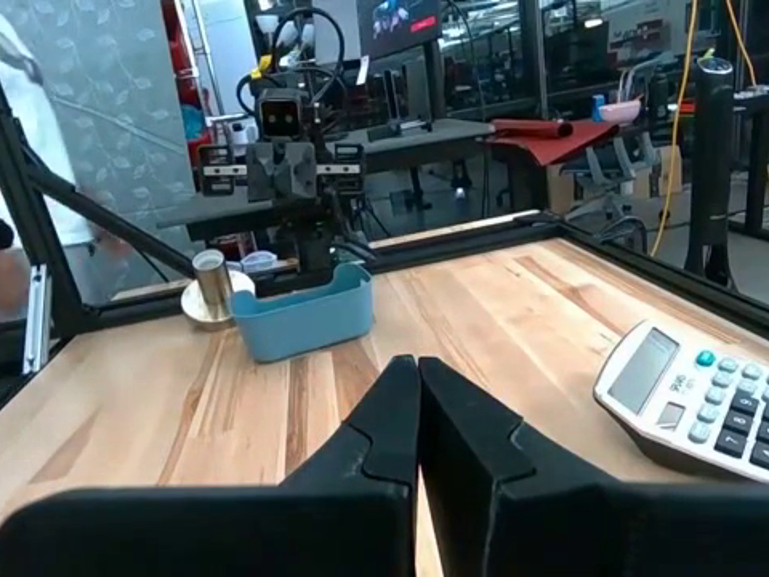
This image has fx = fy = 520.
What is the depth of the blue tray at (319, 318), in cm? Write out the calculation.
Real span: about 14.0 cm
Edges: (240, 331), (371, 295)
Span in the image = sqrt((371 - 240)^2 + (331 - 295)^2) = 136 px
Depth = focal length * real span / span in the image = 520 * 14.0 / 136 = 53.5 cm
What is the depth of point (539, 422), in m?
0.383
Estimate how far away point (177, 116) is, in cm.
211.9
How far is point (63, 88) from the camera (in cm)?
201.3
